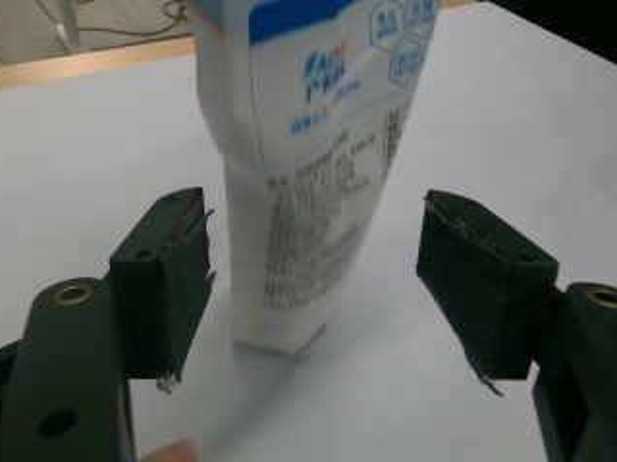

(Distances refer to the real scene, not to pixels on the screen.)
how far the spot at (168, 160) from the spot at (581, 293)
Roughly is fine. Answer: 9 in
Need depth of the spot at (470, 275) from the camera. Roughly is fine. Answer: 4 in
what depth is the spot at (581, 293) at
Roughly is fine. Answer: 3 in
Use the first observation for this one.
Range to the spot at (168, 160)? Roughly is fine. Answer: 10 in
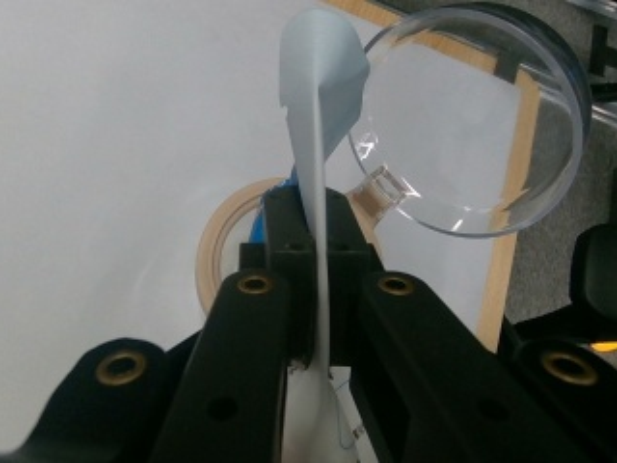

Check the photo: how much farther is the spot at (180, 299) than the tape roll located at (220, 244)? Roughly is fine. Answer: 3 in
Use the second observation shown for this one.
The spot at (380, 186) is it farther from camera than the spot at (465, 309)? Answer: Nope
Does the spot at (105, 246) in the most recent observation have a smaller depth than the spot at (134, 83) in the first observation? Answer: Yep
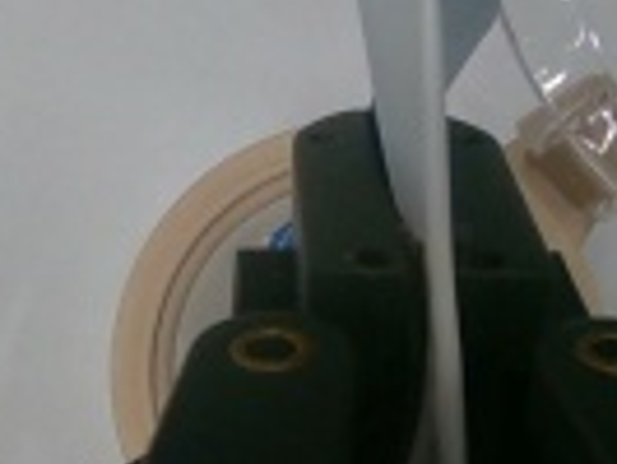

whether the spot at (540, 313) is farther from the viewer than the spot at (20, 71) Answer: Nope
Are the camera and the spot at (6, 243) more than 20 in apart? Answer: Nope
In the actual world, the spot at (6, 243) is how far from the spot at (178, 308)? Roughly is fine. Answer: 4 in
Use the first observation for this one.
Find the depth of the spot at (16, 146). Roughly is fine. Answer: 10 in
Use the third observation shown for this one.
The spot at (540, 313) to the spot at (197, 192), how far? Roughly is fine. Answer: 3 in
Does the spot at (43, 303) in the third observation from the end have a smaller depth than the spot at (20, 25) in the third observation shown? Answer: Yep
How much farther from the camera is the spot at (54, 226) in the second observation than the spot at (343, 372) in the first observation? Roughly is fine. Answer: 2 in
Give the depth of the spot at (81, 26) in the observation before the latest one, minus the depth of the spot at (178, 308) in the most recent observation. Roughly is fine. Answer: 5 in
